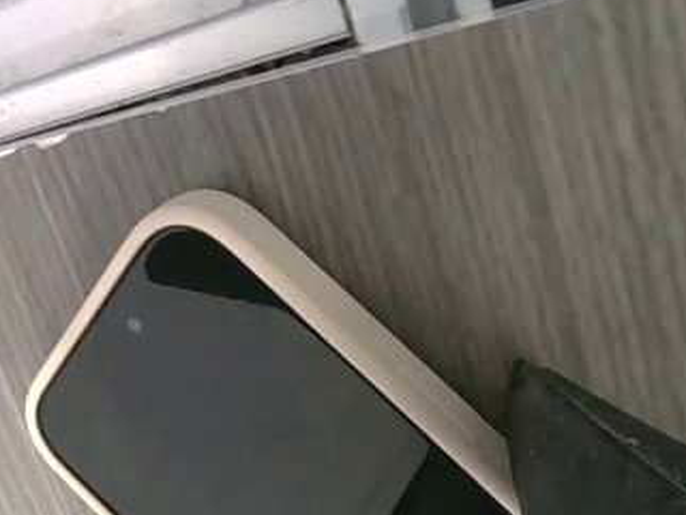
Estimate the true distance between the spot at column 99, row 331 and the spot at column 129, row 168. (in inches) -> Around 1.3 inches
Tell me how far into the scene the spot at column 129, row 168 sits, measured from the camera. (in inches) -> Around 6.7 inches
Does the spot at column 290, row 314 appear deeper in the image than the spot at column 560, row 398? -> Yes
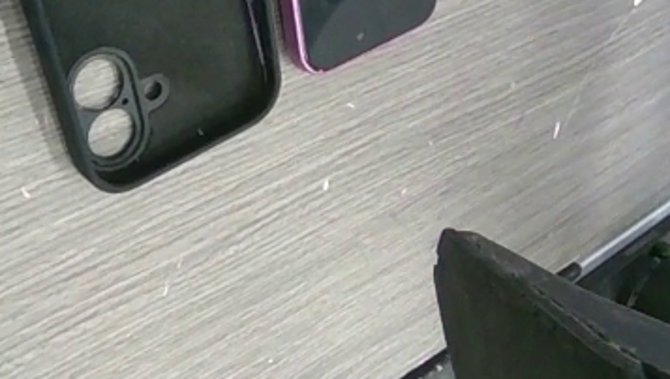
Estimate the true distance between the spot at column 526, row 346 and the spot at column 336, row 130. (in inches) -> Around 8.3 inches
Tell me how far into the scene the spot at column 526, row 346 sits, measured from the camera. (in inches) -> Around 4.5 inches
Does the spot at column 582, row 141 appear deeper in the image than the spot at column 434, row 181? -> Yes
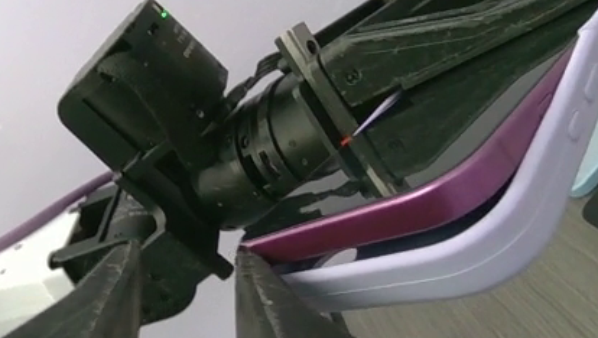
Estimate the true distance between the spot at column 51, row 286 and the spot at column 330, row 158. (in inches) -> Around 6.7 inches
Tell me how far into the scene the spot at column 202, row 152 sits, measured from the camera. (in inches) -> Around 11.6 inches
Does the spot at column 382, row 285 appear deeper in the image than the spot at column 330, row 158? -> No
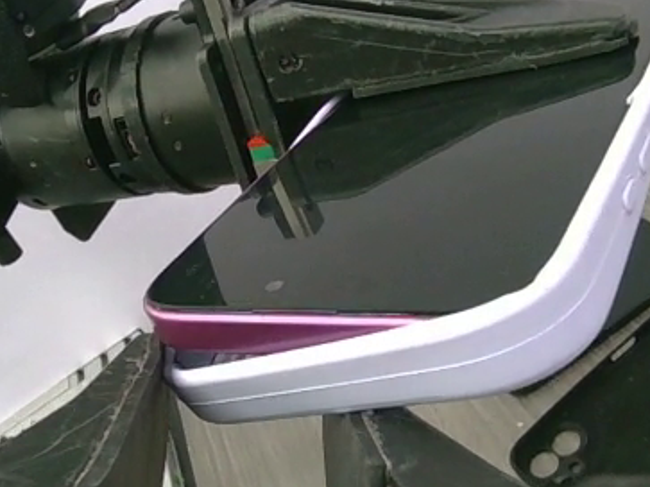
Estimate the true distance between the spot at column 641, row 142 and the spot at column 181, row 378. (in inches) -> Around 3.2 inches
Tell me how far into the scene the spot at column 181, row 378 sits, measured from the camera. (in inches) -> Around 4.7 inches
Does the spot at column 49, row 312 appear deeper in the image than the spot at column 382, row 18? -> Yes
